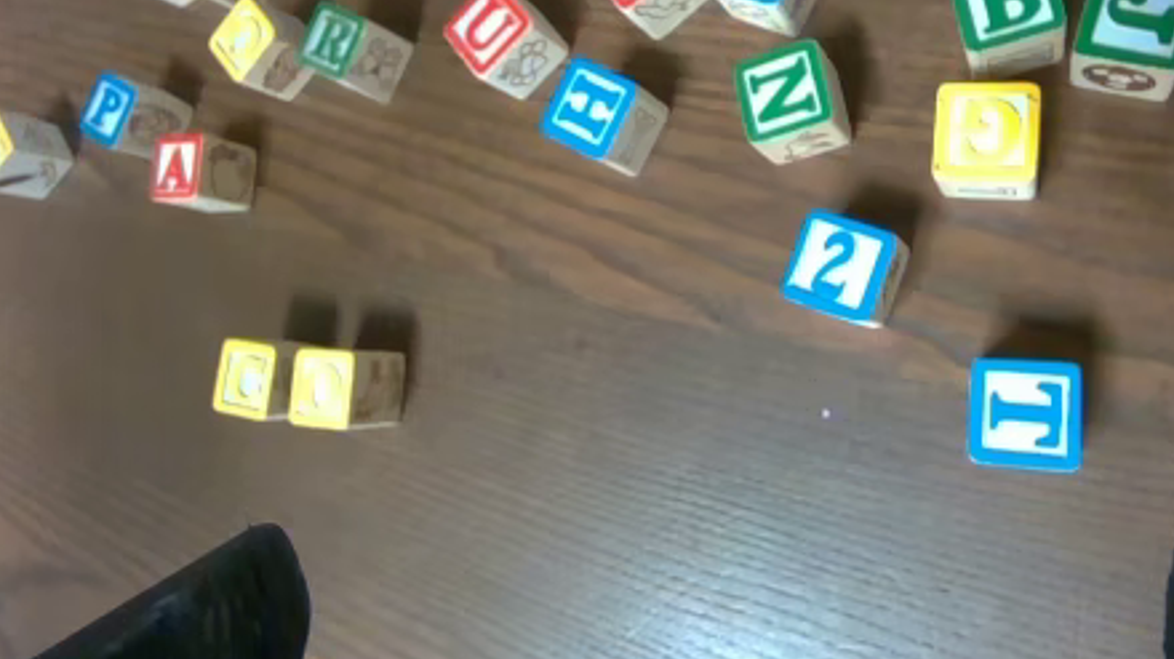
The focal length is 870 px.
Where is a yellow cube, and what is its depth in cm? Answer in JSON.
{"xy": [991, 113], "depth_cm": 26.0}
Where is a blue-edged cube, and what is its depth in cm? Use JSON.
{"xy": [604, 118], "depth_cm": 30.6}
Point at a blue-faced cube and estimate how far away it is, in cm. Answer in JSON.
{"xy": [1025, 393], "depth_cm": 24.6}
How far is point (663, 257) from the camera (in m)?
0.325
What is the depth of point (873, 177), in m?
0.301
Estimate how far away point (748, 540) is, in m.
0.300
